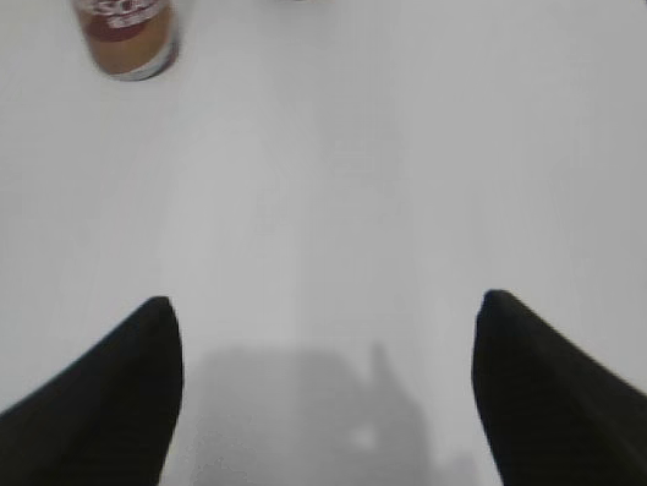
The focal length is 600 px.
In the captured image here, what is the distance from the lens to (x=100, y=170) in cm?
36.3

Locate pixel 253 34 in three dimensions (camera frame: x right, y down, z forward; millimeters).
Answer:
(-51, -152, 433)

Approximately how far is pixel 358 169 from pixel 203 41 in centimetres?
16.3

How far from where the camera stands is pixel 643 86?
402 mm

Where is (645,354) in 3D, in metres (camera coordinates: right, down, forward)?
(0.158, 0.054, 0.295)

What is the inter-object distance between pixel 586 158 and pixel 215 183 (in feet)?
0.744

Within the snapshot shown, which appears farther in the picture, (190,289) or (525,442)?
(190,289)

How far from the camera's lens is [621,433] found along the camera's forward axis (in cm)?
7.2

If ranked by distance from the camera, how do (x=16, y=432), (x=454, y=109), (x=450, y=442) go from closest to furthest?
(x=16, y=432)
(x=450, y=442)
(x=454, y=109)

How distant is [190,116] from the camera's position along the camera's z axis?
38.8 centimetres

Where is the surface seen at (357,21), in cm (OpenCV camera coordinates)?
(2.6, -16.6, 44.2)

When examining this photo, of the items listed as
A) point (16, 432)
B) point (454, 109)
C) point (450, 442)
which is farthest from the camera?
point (454, 109)

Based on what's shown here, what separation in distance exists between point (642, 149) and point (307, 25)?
24.5cm

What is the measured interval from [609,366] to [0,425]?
0.921 ft

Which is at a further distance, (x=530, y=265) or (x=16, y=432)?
(x=530, y=265)

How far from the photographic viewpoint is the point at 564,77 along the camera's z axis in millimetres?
407

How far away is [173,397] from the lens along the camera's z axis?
0.116 metres

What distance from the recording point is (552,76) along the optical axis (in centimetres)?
40.7

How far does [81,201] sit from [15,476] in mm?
305

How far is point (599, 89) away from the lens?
40.0 centimetres

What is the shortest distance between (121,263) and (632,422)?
0.292 meters

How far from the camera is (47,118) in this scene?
388 millimetres
